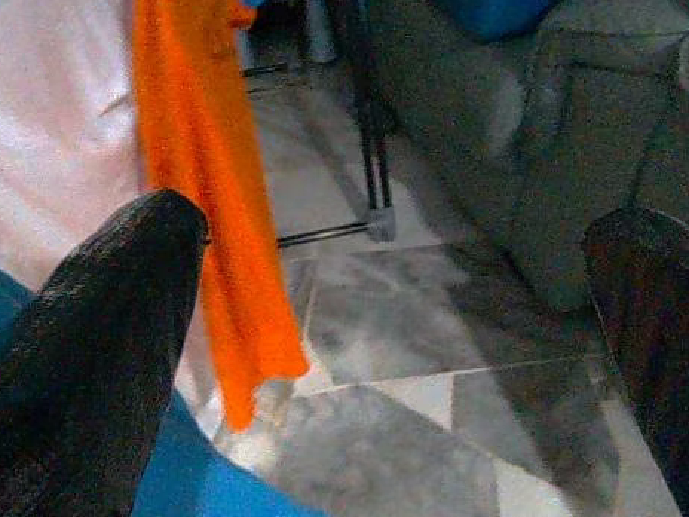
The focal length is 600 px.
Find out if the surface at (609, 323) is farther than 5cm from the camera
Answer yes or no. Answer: Yes.
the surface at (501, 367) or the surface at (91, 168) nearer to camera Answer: surface at (91, 168)
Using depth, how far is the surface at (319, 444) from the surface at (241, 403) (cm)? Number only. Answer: 29.4
